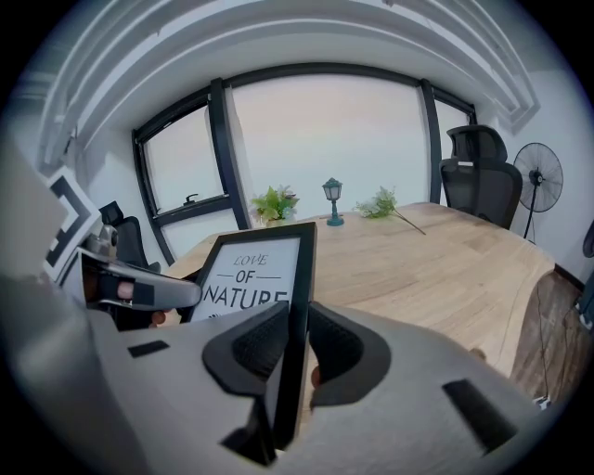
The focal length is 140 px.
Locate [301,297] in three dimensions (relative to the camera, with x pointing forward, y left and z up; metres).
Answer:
(0.116, -0.001, -0.055)

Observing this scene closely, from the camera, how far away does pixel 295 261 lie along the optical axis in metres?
0.134

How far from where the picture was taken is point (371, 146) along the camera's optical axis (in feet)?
2.856

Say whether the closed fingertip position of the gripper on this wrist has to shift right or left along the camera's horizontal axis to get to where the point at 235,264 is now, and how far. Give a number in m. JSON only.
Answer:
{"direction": "left", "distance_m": 0.067}

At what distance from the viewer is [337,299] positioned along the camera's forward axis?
0.756ft

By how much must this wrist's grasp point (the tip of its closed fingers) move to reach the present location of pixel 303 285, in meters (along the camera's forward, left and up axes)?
(0.013, -0.011, 0.007)

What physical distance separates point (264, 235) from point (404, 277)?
280 millimetres

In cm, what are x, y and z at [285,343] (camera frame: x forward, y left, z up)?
(9.7, 1.2, -9.0)

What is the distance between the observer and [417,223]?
45.8cm

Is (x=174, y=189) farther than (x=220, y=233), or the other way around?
(x=174, y=189)

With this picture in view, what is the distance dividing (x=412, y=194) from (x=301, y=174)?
3.202 feet

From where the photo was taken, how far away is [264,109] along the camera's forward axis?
0.761 meters

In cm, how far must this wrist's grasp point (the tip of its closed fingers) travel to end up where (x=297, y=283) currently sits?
1.8

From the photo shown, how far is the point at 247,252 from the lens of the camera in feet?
0.502

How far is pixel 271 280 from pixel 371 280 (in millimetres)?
217

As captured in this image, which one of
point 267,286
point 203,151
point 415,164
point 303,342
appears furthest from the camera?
point 415,164

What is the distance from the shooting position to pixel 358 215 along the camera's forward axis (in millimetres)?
639

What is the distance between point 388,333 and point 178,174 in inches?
55.81

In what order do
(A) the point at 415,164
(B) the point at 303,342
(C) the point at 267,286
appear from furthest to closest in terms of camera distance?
1. (A) the point at 415,164
2. (C) the point at 267,286
3. (B) the point at 303,342

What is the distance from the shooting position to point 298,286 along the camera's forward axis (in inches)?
4.75

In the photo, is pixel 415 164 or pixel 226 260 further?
pixel 415 164

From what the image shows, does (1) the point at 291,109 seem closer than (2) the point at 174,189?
Yes

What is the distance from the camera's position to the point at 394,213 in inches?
22.90

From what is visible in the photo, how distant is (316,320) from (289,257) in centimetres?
6.4

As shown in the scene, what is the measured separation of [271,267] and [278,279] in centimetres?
1.5

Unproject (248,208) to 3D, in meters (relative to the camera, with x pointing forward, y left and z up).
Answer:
(1.004, 0.387, 0.194)

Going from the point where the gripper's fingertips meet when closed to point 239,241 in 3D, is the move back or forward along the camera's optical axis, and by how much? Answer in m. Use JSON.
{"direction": "forward", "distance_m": 0.057}
